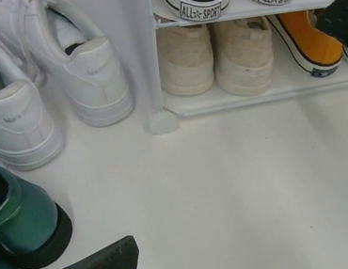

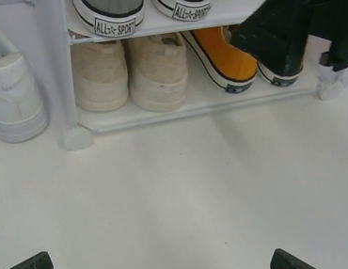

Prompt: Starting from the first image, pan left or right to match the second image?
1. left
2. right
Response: 2

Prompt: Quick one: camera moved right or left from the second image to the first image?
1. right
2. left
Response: 2

